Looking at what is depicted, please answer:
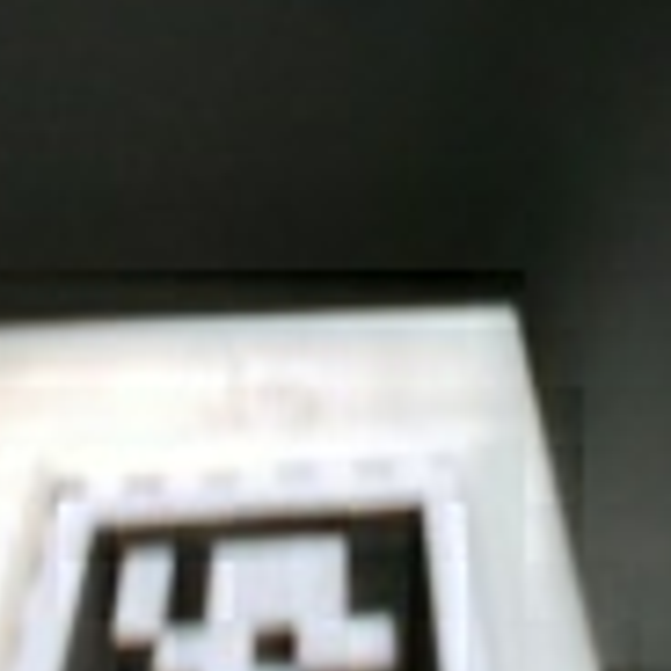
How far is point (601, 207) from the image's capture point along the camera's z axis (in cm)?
9.6

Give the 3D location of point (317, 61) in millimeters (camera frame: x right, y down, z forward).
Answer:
(-1, -12, 93)

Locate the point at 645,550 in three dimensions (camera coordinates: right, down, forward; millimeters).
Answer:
(27, 11, 103)

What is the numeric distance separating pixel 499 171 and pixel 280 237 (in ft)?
0.061

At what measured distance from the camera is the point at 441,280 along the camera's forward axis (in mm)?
97

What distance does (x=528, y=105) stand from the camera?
3.71 inches

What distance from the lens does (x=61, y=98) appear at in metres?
0.093

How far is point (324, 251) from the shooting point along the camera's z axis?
0.315ft

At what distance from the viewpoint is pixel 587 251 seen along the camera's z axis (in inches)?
3.82

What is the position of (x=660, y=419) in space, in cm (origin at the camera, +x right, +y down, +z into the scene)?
(2.8, 0.4, 10.0)

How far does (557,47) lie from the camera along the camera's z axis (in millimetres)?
93

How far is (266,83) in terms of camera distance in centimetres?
9.3

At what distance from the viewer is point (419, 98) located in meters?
0.094
